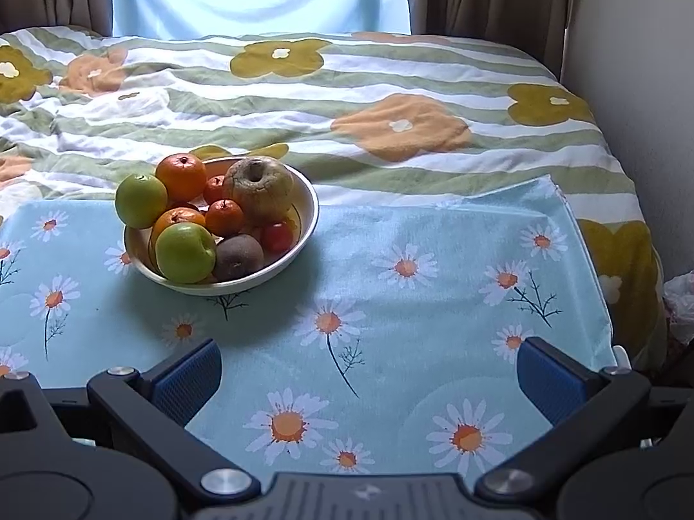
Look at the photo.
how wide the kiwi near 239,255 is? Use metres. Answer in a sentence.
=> The width of the kiwi near 239,255 is 0.043 metres.
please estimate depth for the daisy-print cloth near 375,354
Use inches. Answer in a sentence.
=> The estimated depth of the daisy-print cloth near 375,354 from the camera is 15.2 inches.
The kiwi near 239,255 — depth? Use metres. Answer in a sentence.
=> The estimated depth of the kiwi near 239,255 from the camera is 0.405 metres.
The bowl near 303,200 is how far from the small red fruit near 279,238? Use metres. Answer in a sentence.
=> The actual distance between the small red fruit near 279,238 and the bowl near 303,200 is close to 0.059 metres.
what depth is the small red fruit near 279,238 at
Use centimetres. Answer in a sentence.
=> From the lens, the small red fruit near 279,238 is about 45.0 centimetres away.
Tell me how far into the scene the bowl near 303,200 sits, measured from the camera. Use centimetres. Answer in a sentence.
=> The distance from the camera to the bowl near 303,200 is 49.2 centimetres.
